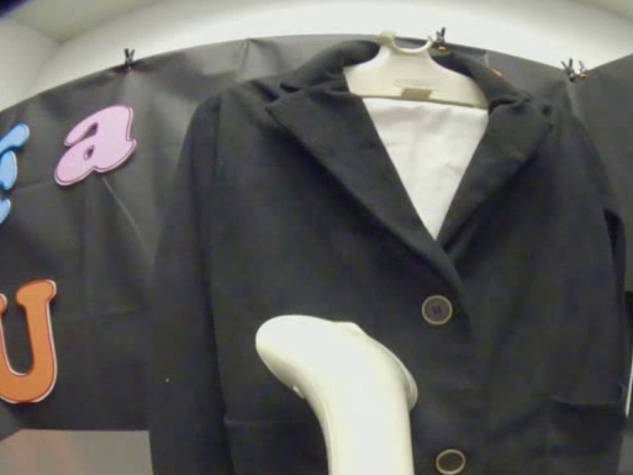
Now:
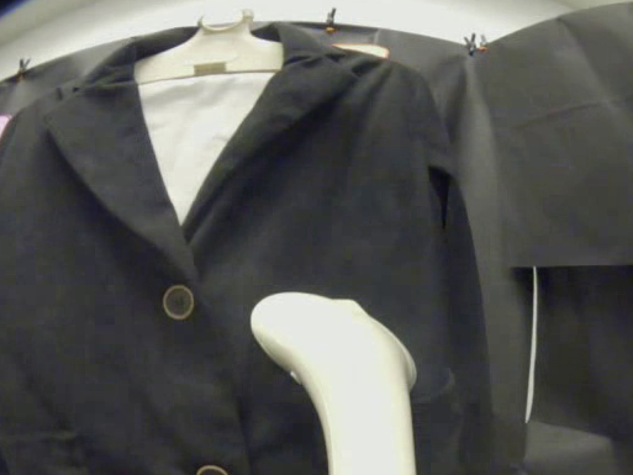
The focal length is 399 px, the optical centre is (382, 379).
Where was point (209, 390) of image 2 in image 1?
[462, 385]
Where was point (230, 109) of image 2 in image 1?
[452, 139]
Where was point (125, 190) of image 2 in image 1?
[386, 203]
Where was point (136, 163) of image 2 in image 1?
[385, 178]
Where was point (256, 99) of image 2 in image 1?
[479, 135]
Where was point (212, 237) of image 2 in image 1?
[465, 257]
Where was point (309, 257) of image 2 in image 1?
[535, 283]
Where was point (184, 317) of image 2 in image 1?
[441, 323]
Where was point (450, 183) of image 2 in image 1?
[619, 225]
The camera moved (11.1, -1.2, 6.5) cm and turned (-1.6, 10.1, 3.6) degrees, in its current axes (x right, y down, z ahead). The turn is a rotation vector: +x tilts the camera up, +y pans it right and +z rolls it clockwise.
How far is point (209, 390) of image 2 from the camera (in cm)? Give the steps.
In image 1: (462, 385)
Lens distortion: too large to triangulate
Estimated depth ≈ 22.4 cm
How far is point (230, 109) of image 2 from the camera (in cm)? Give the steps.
In image 1: (452, 139)
Lens distortion: too large to triangulate
Estimated depth ≈ 21.2 cm
